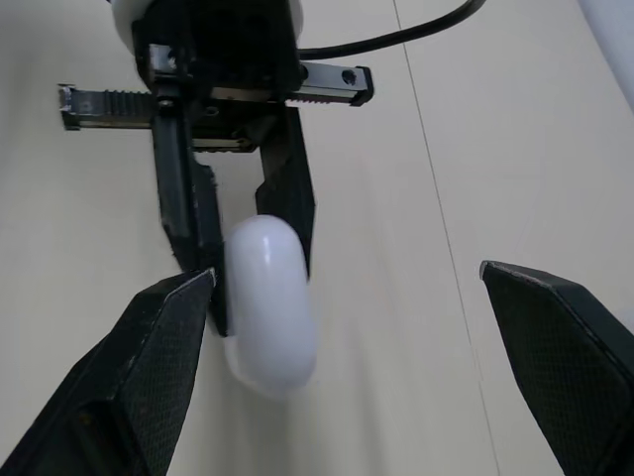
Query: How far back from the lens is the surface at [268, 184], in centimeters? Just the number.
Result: 14.6
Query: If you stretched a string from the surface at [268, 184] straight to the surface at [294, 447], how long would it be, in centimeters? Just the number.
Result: 15.0
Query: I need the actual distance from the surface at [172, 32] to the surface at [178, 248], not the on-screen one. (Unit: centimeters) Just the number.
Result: 6.5
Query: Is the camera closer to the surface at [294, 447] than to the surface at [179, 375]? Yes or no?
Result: No.
